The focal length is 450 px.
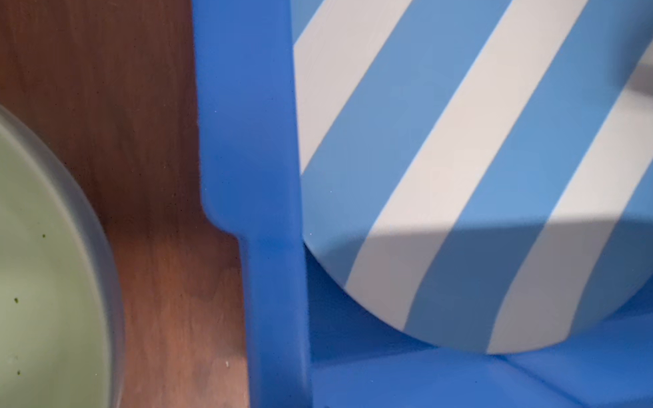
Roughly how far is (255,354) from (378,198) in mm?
96

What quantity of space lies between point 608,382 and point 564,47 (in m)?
0.123

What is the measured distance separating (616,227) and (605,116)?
0.044 meters

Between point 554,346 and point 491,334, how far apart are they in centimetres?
3.1

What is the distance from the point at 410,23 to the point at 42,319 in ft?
0.573

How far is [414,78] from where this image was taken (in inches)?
6.99

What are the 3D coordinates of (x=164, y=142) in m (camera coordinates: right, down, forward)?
(-0.065, -0.023, 0.172)

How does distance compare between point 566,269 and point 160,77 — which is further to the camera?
point 566,269

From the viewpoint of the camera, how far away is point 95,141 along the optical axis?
0.165 metres

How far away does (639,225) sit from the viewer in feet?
0.670

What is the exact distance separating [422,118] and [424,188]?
0.026 metres

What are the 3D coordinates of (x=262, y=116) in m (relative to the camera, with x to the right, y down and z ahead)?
(-0.013, -0.016, 0.089)

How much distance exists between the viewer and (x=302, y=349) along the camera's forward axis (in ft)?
0.304

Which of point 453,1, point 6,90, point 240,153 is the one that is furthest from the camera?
point 453,1

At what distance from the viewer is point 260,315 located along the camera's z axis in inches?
3.58

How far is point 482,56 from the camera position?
18.5 cm

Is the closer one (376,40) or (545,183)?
(376,40)

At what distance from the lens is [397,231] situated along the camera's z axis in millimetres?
178

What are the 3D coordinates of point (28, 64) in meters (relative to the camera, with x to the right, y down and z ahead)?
(-0.112, -0.049, 0.157)

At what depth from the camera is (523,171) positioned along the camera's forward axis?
191 millimetres

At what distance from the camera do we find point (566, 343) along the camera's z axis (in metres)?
0.198

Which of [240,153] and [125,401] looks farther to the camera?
[125,401]

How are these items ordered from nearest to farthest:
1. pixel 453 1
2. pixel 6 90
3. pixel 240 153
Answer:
1. pixel 240 153
2. pixel 6 90
3. pixel 453 1
